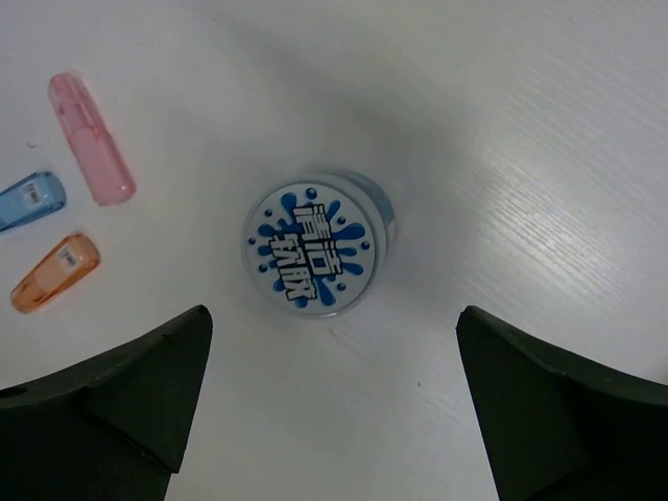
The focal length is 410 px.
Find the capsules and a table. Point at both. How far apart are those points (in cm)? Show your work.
Capsules: at (92, 139), depth ≈ 25.4 cm
Table: at (543, 157), depth ≈ 21.2 cm
Gap across the image ≈ 26.1 cm
Depth gap = 25.4 − 21.2 = 4.2 cm
Distance = √(gap across the image² + depth gap²) = √(26.1² + 4.2²) = 26.4 cm
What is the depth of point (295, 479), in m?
0.292
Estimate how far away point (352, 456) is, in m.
0.277
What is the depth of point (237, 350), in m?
0.277
